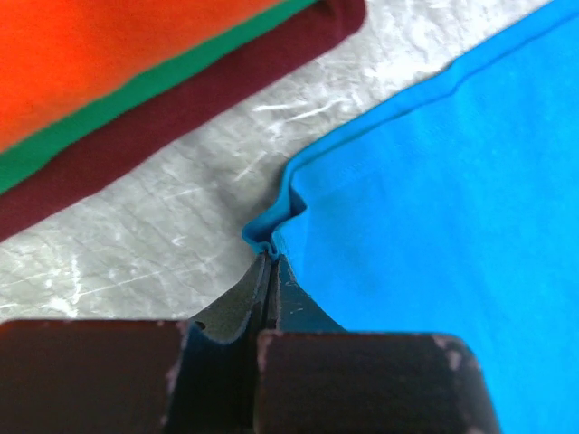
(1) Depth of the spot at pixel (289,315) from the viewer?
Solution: 83 millimeters
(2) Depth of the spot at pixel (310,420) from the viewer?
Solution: 29 millimeters
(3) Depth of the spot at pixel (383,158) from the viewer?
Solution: 181 millimeters
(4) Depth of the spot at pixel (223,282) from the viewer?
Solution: 186 millimeters
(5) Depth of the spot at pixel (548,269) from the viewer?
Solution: 253 millimeters
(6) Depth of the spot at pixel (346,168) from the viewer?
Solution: 177 millimeters
